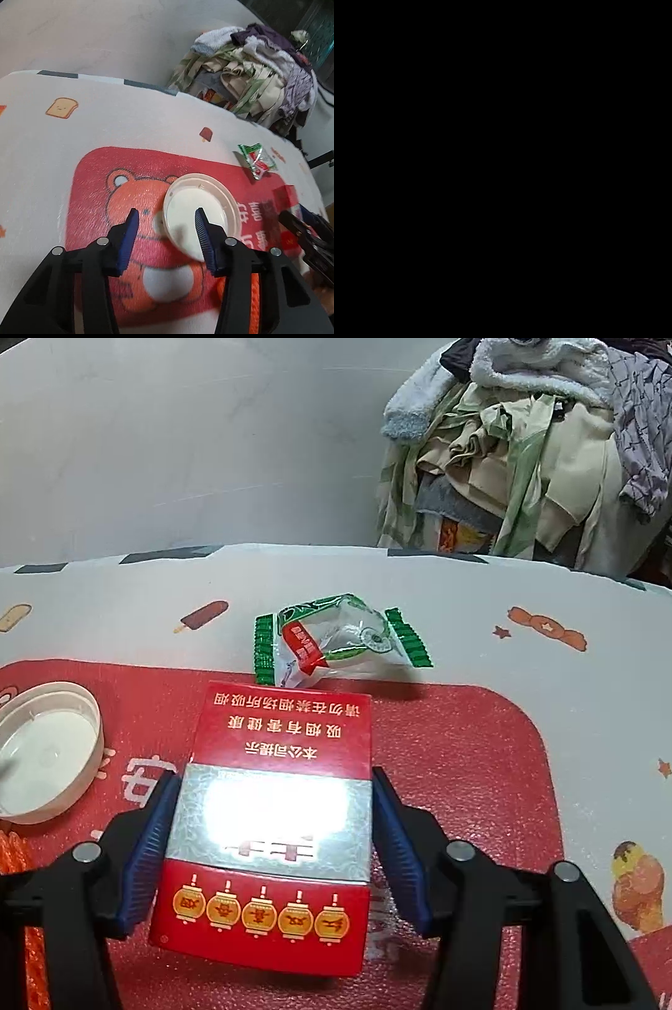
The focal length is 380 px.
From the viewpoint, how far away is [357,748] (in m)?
0.11

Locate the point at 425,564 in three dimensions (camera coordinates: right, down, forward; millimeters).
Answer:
(74, -88, 297)

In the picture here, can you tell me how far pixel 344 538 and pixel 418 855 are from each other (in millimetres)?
1001

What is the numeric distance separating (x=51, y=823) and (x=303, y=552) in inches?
10.91

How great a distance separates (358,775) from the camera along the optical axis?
0.353ft

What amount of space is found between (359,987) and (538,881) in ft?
0.24

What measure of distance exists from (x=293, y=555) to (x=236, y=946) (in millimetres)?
294

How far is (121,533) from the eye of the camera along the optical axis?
0.87m

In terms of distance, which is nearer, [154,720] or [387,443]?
[154,720]

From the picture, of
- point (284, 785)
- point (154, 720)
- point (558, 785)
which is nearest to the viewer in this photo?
point (284, 785)

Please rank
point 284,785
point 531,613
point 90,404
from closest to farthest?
point 284,785 < point 531,613 < point 90,404

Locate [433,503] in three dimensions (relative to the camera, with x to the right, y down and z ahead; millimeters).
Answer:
(196, -324, 671)

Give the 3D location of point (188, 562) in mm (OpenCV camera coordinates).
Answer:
(-131, -102, 318)

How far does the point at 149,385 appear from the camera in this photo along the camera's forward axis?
62.8 cm

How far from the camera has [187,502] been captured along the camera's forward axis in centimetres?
85.6

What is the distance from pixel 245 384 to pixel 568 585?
0.82m

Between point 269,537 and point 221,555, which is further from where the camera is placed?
point 269,537

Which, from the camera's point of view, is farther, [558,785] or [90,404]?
[90,404]

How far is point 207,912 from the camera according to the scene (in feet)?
0.26

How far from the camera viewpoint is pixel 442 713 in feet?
0.60

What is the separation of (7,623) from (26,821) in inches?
9.87

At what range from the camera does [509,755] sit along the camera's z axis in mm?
164

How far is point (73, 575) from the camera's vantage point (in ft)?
1.06
